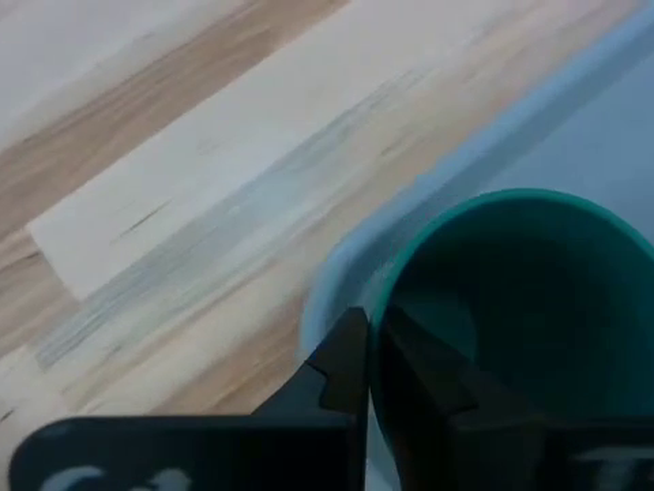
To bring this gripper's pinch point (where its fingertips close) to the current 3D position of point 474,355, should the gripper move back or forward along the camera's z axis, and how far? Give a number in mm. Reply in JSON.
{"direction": "forward", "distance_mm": 68}

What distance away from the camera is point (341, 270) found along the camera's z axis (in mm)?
191

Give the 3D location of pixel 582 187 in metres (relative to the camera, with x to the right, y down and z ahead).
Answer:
(0.125, -0.028, 0.214)

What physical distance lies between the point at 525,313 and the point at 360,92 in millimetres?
129

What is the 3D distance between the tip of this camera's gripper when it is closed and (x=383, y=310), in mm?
14

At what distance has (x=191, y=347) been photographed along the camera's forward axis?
205 millimetres

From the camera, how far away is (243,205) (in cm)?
21.0

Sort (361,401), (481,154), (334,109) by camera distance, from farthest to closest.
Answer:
(334,109) → (481,154) → (361,401)

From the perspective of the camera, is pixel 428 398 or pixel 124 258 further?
pixel 124 258

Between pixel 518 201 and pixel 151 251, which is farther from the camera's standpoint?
pixel 151 251

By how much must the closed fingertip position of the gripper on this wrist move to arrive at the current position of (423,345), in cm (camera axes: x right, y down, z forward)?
(0.7, -0.2, -2.8)

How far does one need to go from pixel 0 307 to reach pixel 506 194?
221 millimetres

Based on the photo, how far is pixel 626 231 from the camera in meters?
0.104

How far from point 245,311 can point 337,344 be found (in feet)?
0.430

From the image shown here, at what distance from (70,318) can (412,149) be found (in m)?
0.180

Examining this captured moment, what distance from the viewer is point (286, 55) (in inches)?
8.50

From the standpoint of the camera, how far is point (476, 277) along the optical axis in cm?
16.3

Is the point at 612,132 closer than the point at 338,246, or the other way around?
the point at 338,246

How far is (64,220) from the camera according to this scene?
0.678 feet

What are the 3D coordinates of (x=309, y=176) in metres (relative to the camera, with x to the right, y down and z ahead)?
(-0.008, -0.033, 0.212)

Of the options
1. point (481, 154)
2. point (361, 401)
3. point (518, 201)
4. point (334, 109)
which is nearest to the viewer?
point (361, 401)

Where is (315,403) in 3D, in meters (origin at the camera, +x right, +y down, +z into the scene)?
(-0.002, 0.022, 0.061)

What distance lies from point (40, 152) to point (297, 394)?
0.206 metres

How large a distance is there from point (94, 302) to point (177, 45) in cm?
12.8

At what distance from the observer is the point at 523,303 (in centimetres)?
15.1

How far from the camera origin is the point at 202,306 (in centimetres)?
20.6

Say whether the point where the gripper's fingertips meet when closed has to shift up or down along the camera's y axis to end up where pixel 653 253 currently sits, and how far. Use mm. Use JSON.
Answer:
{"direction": "up", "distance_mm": 18}
